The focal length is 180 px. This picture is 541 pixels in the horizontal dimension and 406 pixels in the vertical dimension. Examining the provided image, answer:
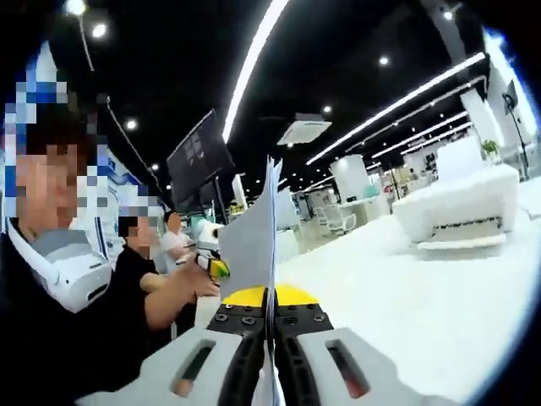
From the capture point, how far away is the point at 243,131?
11.347 feet

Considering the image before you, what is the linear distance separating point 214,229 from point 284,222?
268.3cm

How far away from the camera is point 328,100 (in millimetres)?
2886

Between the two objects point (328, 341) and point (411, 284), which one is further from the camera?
point (411, 284)

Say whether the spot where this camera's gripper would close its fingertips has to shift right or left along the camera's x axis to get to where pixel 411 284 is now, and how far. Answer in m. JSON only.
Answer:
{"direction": "right", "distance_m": 0.265}

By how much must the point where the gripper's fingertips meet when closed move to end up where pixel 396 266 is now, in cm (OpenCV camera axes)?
(30.2, 9.7, 21.4)

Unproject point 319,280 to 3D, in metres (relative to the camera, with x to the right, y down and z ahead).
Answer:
(0.140, 0.212, 0.460)

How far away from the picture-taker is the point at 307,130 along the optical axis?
3343 mm

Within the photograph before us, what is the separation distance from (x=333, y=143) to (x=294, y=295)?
5.228 metres

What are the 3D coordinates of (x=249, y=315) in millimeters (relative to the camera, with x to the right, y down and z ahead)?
(-10, 53, 73)

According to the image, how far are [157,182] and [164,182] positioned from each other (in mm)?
266

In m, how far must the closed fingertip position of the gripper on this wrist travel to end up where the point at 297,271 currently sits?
0.512

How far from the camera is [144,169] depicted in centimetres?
343.5

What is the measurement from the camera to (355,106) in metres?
3.177

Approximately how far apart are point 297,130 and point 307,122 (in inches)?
11.97

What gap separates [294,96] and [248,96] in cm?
82.2

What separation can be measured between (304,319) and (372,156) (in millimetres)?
6448

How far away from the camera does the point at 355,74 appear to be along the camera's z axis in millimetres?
2143

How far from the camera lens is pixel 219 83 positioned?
2.018 m

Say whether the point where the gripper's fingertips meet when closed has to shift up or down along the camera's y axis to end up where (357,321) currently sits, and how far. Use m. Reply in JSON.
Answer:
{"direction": "down", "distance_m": 0.136}

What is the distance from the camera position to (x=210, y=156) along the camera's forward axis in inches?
35.59

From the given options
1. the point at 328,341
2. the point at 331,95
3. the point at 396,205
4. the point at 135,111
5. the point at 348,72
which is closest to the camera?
the point at 328,341

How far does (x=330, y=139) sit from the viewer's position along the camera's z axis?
15.342 ft

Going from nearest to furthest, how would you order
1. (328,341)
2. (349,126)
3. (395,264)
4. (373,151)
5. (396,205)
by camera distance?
(328,341), (395,264), (396,205), (349,126), (373,151)

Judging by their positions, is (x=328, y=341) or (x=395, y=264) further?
(x=395, y=264)

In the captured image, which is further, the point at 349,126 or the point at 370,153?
the point at 370,153

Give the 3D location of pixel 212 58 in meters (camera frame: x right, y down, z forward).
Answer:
(-0.700, -1.795, 1.538)
